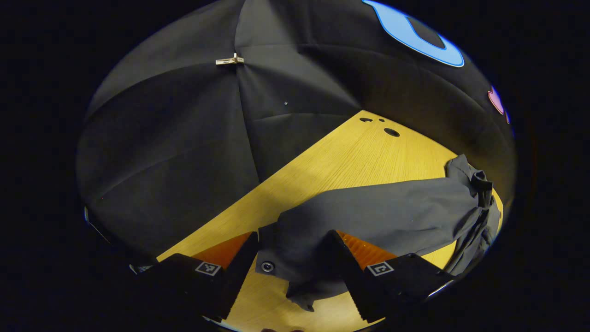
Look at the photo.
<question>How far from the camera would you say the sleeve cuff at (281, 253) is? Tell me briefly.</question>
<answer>13.2 cm, roughly.</answer>
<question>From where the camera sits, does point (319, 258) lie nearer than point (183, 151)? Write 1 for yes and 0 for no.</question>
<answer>1</answer>
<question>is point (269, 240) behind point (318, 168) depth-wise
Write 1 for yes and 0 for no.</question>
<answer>0</answer>
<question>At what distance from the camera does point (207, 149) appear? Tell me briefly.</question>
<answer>Around 45.6 cm.</answer>
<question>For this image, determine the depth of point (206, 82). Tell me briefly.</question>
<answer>Maybe 32.8 cm.</answer>
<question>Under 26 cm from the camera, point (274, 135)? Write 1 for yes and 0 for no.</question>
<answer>0</answer>
